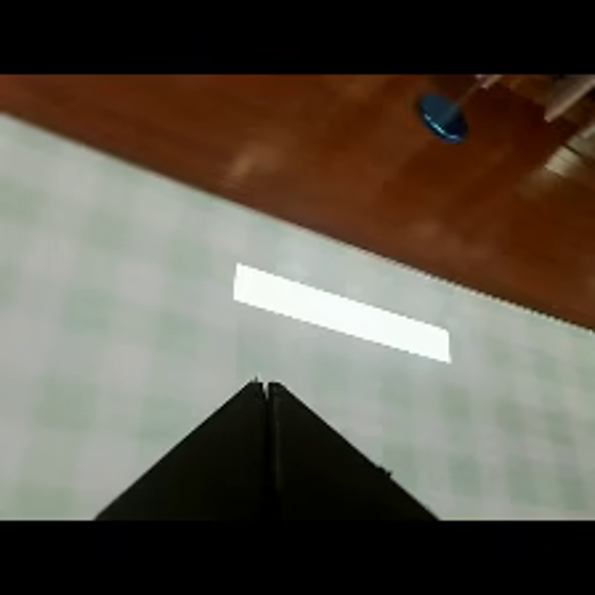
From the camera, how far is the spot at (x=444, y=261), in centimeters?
~77.6cm

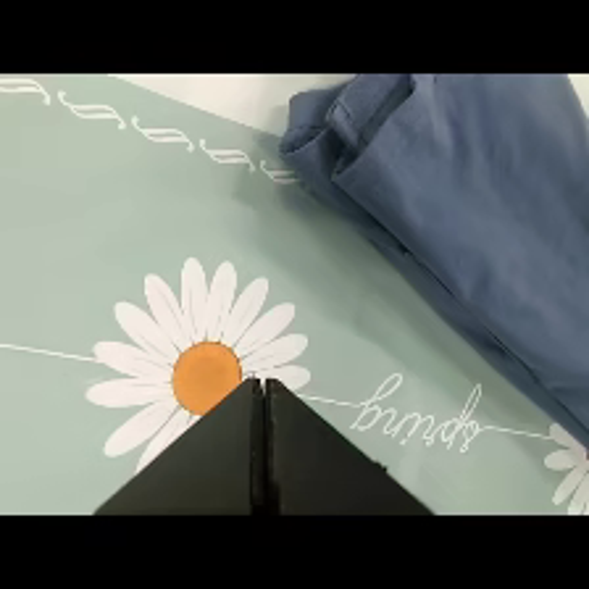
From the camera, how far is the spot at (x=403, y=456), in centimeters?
~37.4cm

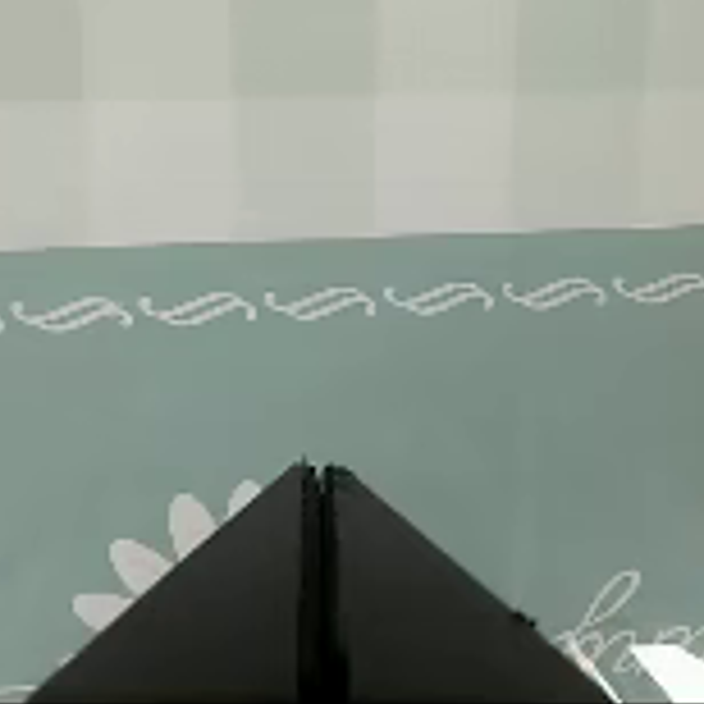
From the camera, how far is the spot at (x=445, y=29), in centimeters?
~30.3cm

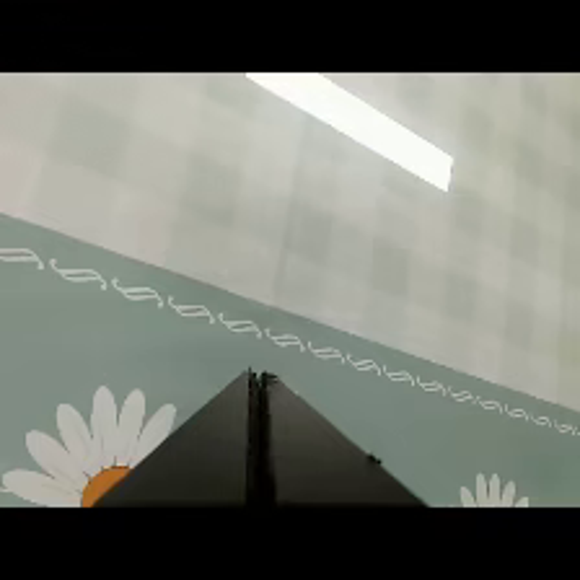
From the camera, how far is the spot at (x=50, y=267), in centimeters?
~32.4cm

